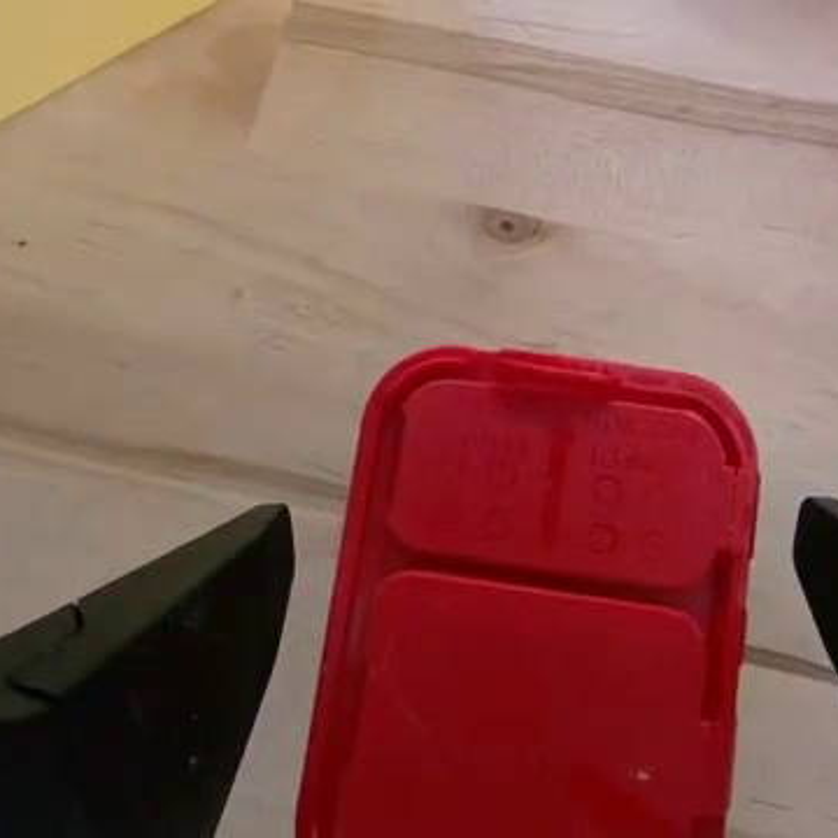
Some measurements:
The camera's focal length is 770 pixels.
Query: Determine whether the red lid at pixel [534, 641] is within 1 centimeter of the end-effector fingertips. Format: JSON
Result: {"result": false}
